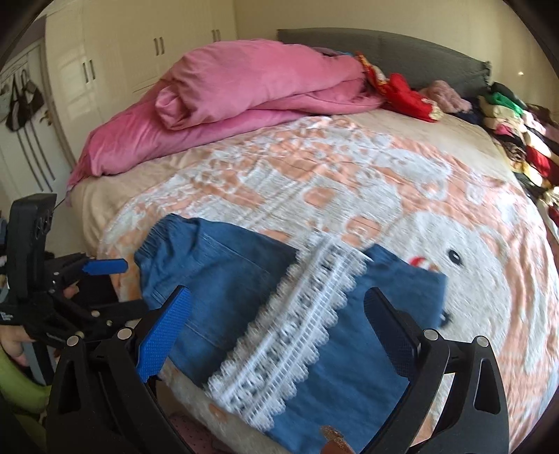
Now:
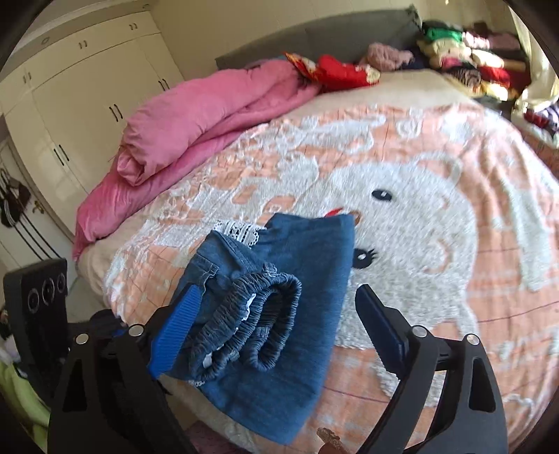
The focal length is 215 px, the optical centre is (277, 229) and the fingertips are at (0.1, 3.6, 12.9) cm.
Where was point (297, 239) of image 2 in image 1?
[399, 284]
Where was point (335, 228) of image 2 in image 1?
[433, 285]
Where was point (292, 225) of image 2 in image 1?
[398, 267]
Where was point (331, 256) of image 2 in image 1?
[427, 312]
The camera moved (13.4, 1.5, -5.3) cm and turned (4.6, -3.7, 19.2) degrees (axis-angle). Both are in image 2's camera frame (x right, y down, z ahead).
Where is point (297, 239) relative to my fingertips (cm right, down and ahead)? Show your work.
Match in image 1: (399, 284)
Lens distortion: too large to triangulate
Estimated depth ≈ 23.0 cm
Right of the camera = (x - centre x) · depth / focal length = (297 - 277) · 23.0 / 215 = 2.1 cm
Down from the camera = (y - centre y) · depth / focal length = (239 - 229) · 23.0 / 215 = 1.1 cm
From the fingertips = (right, down, depth) - fingertips = (2.1, 1.1, 23.0) - (0.1, 3.6, 12.9) = (2.0, -2.5, 10.1) cm
If I closed now, would that point be between the fingertips? no
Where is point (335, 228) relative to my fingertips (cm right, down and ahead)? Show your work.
Match in image 1: (433, 285)
Lens distortion: too large to triangulate
Estimated depth ≈ 21.6 cm
Right of the camera ≈ 6.0 cm
Down from the camera ≈ 0.0 cm
From the fingertips = (right, down, depth) - fingertips = (6.0, 0.0, 21.6) - (0.1, 3.6, 12.9) = (5.9, -3.6, 8.7) cm
If I closed now, would that point be between the fingertips? no
